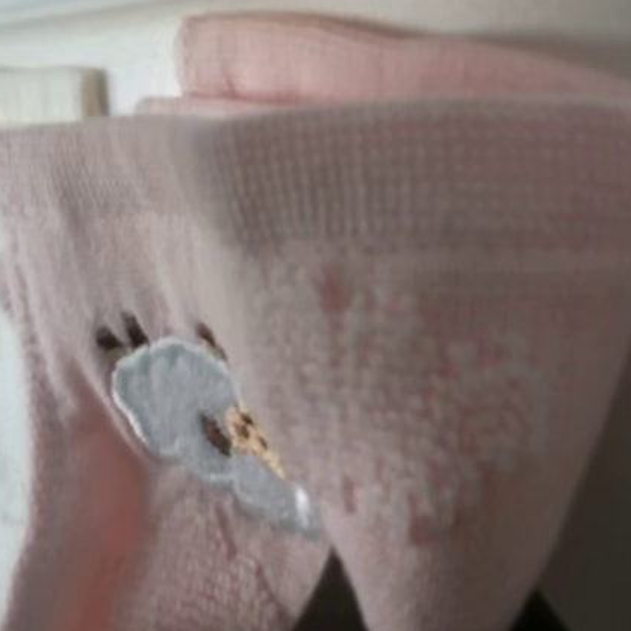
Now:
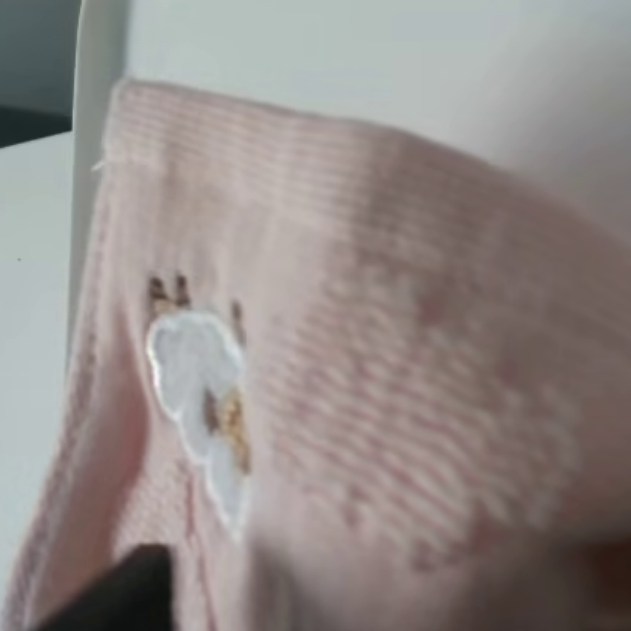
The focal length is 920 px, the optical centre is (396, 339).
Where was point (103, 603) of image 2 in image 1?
on the gripper
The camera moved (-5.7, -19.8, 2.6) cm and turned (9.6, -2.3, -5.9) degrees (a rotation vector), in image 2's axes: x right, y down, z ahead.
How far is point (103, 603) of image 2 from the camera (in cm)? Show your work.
Match in image 1: it moves with the camera, so can't triangulate
Depth ~ 9.9 cm
